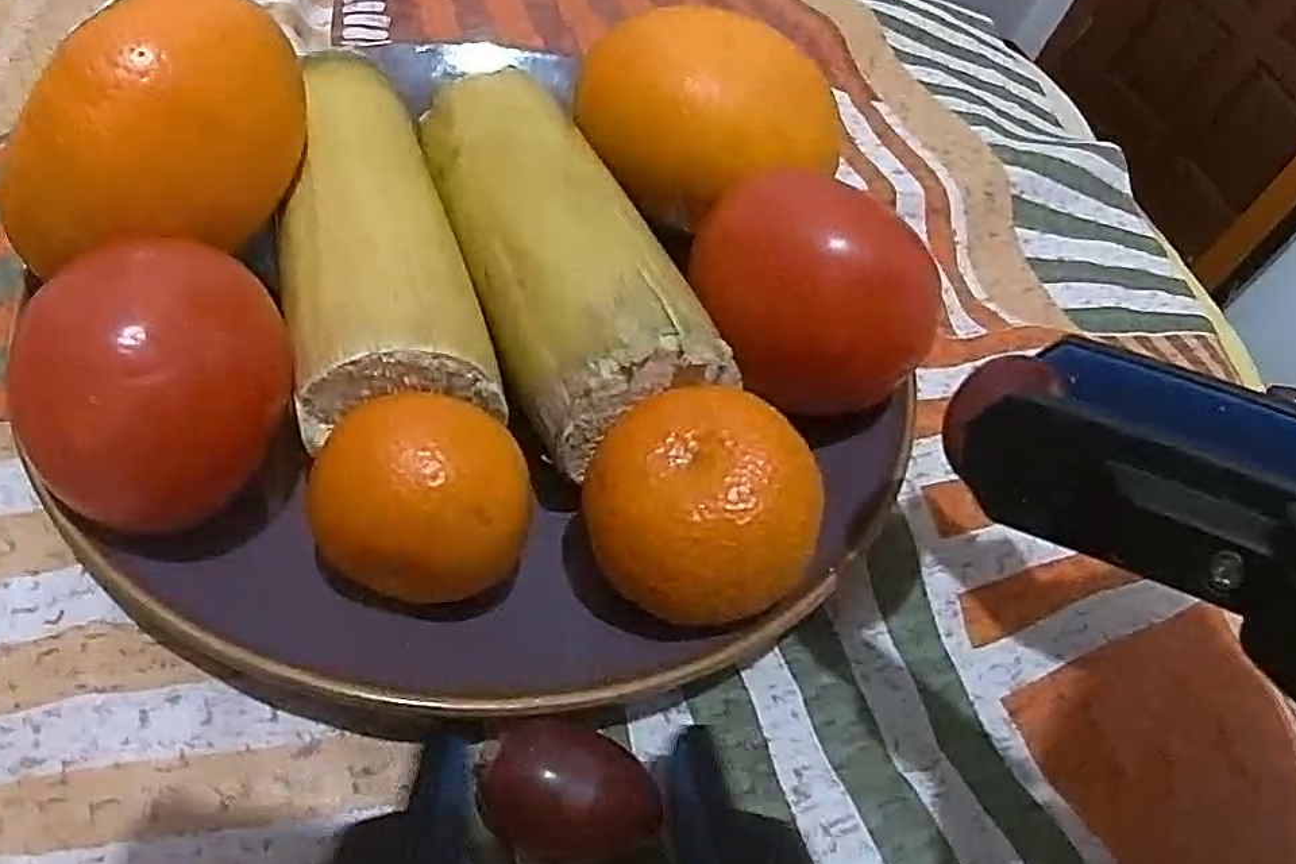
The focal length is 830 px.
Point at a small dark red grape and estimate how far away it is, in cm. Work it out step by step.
Location: (566, 793)
Opposite edges: (488, 753), (647, 842)
Span in pixels = √((647 - 488)² + (842 - 753)²) = 182 px
Actual span ≈ 2.6 cm
Distance = focal length · actual span / span in pixels = 830 · 2.6 / 182 = 11.9 cm
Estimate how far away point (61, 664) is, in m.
0.118
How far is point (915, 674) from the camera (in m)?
0.152
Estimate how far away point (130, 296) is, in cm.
10.2
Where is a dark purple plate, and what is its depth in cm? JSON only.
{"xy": [438, 651], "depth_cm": 12.1}
